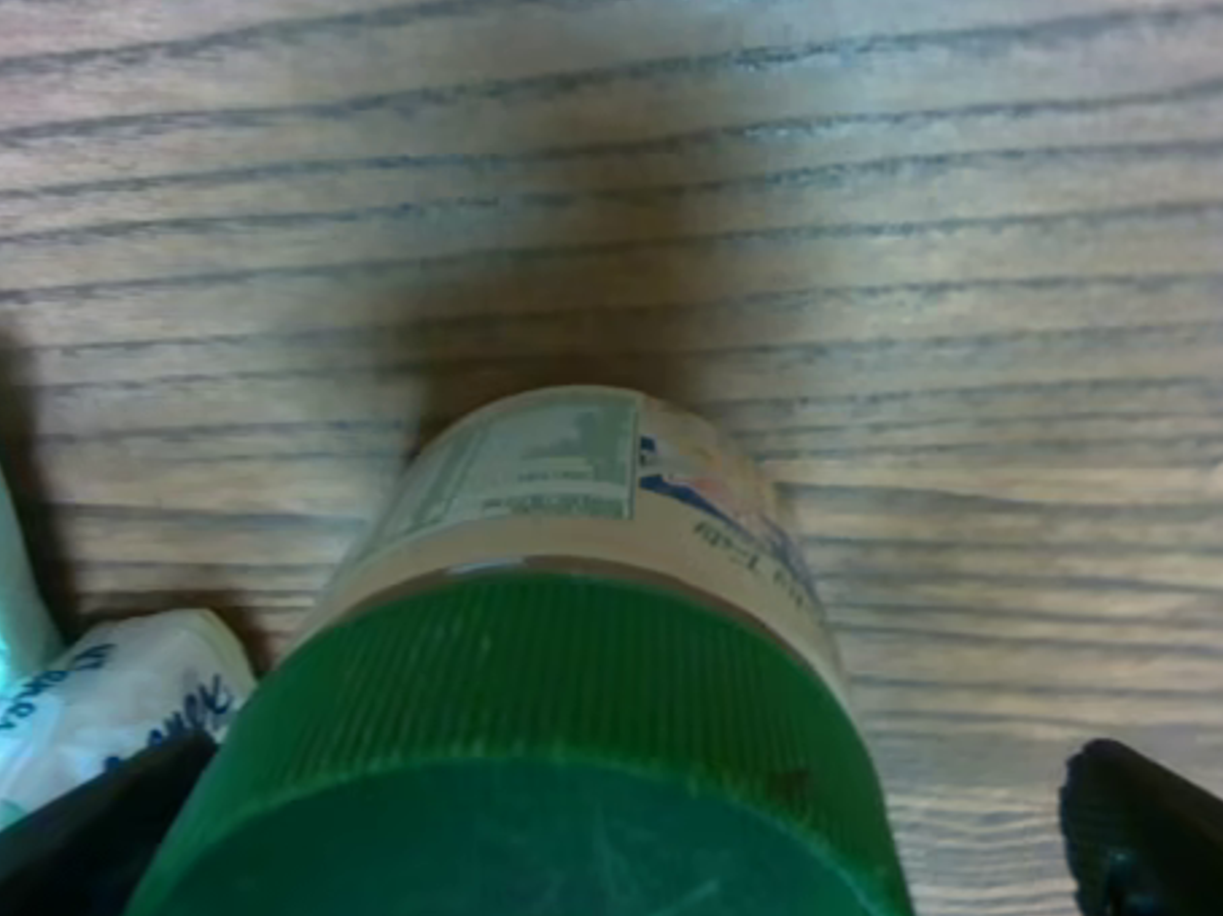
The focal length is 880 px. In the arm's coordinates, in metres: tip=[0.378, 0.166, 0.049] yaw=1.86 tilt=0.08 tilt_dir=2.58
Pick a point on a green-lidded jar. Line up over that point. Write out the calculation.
Green-lidded jar: at (545, 763)
Going straight down, the gripper lands at: (652, 551)
Gap right in the image ≈ -0.011 m
Gap up in the image ≈ 0.024 m, after correcting for the viewing angle (in raw pixels, the point is below the landing spot)
Image right, in the arm's axes = (cos(yaw), sin(yaw)) = (cos(1.86), sin(1.86)) = (-0.285, 0.958)
Image up, in the arm's axes = (-sin(yaw), cos(yaw)) = (-0.958, -0.285)
Move = gap right × image right + gap up × image up = -0.011 × (-0.285, 0.958) + 0.024 × (-0.958, -0.285) = (-0.020, -0.017) m
Goal = tip + move = (0.378, 0.166) + (-0.020, -0.017) = (0.358, 0.149) m
Distance to move = √((-0.020)² + (-0.017)²) = 0.026 m
Lined up to begin with (within 0.02 m)? 0.026 ≥ 0.02, so no
